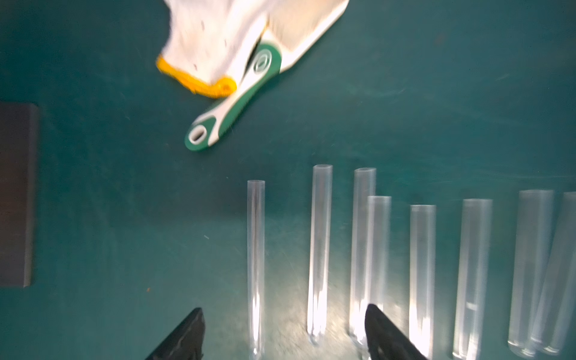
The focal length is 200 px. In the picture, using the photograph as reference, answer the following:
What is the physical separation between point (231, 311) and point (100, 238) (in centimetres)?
12.5

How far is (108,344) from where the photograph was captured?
0.558 ft

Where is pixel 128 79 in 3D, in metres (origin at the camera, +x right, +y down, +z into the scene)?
(-0.132, -0.086, 0.169)

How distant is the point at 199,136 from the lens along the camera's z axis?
16.6 cm

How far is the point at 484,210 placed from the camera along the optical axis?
7.41 inches

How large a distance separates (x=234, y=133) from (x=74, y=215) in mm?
148

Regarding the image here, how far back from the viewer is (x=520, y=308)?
0.190 meters

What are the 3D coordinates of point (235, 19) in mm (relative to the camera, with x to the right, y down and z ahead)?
(-37, -121, 153)

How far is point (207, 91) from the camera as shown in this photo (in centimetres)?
16.0

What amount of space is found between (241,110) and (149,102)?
3.04 inches

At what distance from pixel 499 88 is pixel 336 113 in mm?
160

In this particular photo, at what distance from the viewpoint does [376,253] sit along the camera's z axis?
180 mm

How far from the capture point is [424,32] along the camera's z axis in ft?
0.610

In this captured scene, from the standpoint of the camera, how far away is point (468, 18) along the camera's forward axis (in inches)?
7.42

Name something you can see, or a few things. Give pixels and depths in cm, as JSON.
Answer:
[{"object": "green-and-white tool handle", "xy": [230, 105], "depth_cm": 16.2}]
